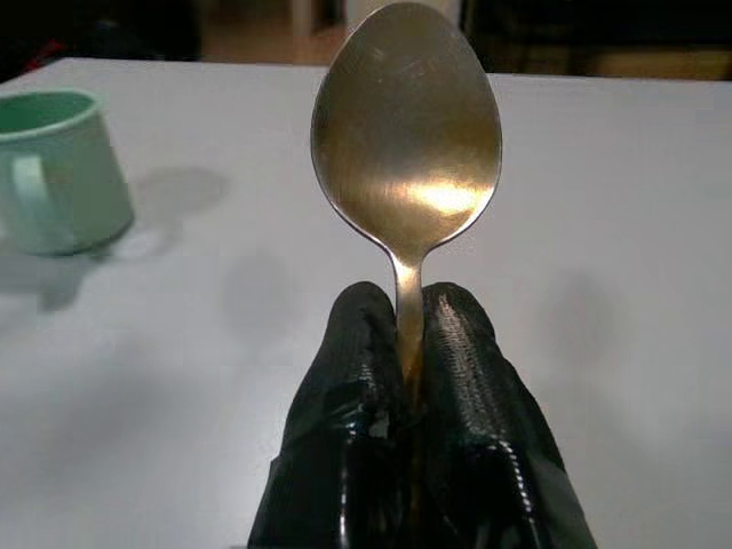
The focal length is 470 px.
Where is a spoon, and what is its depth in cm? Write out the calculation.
Pixel: (405, 138)
Endpoints: (340, 215), (502, 142)
Size in pixels = sqrt((502 - 340)**2 + (215 - 142)**2) = 178 px
Actual size ~ 4.4 cm
Depth = focal length * actual size / size in pixels = 470 * 4.4 / 178 = 11.6 cm
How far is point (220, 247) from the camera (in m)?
0.303
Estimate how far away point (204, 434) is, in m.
0.196
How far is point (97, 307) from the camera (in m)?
0.259
